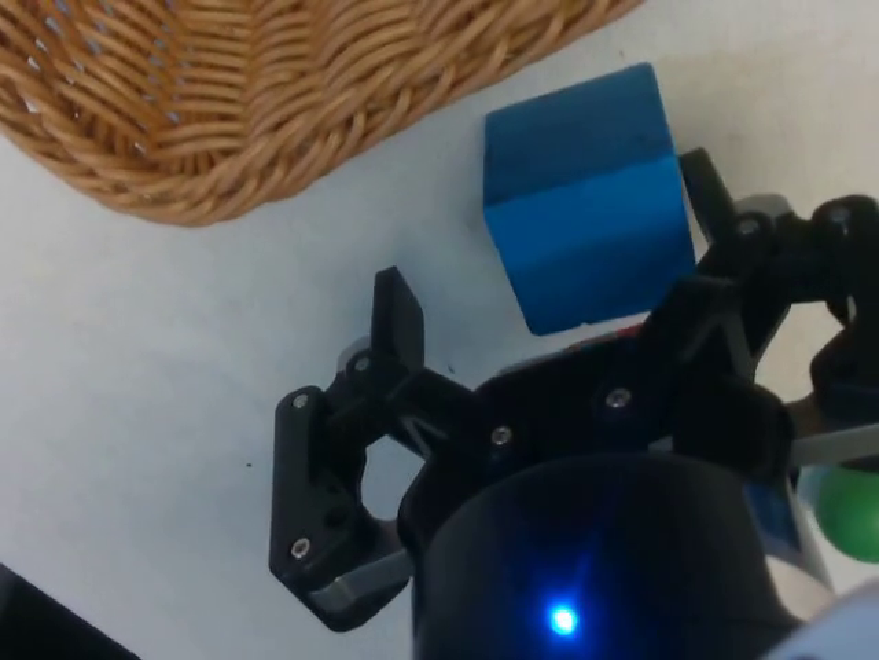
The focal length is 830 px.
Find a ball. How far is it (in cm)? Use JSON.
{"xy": [845, 508], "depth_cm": 32.9}
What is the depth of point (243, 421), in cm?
35.8
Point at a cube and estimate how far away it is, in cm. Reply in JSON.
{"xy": [589, 197], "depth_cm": 21.1}
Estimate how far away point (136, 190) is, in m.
0.20
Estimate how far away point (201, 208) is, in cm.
19.9
